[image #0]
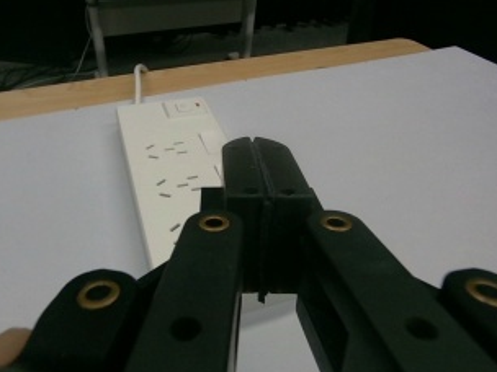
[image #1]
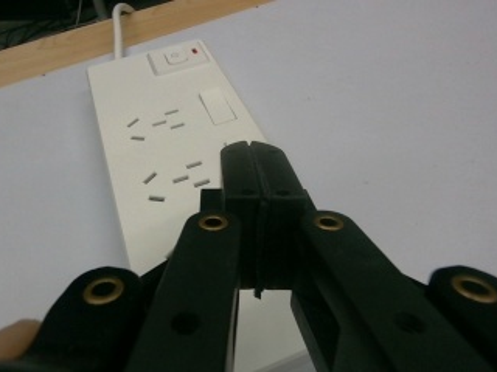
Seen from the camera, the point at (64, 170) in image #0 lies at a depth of 29.3 centimeters.
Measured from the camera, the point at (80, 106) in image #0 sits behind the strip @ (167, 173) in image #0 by 13.1 centimeters.
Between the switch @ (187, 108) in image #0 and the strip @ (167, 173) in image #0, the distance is 9.7 centimeters.
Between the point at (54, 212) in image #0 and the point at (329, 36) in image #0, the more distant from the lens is the point at (329, 36) in image #0.
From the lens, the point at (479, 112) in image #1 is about 23.6 centimeters away.
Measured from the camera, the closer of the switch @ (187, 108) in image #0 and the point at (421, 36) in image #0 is the switch @ (187, 108) in image #0.
